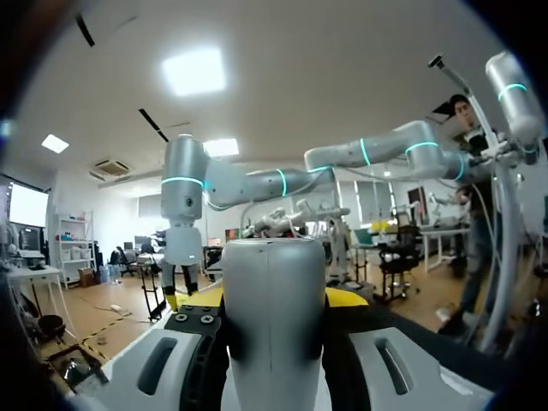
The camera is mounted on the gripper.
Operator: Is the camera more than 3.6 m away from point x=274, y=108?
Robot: nope
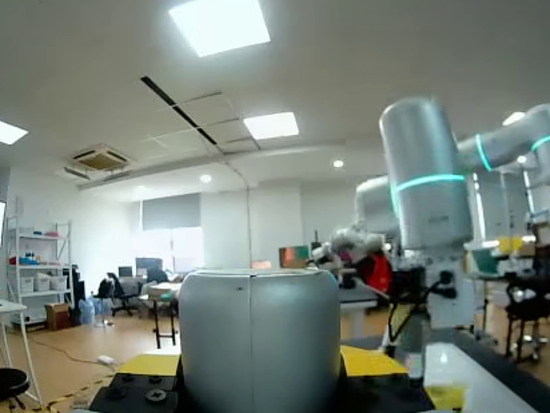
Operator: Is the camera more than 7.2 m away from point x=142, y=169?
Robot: nope
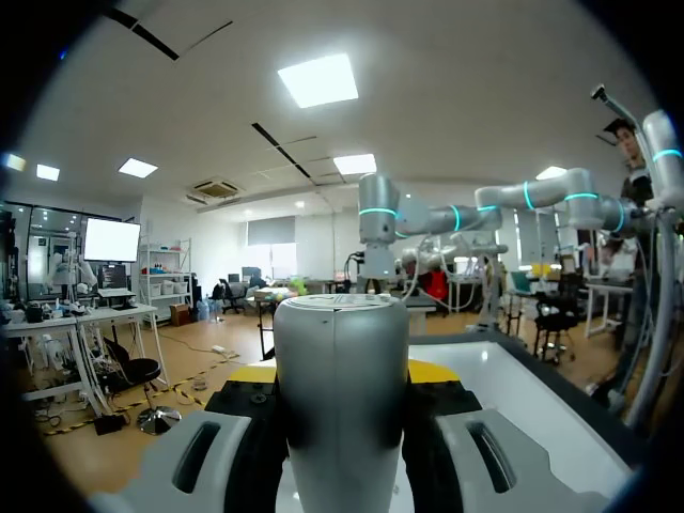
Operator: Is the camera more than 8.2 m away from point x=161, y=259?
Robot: nope
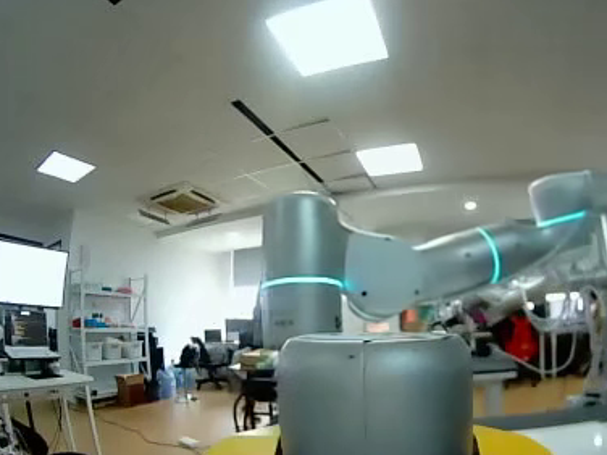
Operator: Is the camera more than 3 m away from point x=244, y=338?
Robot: yep
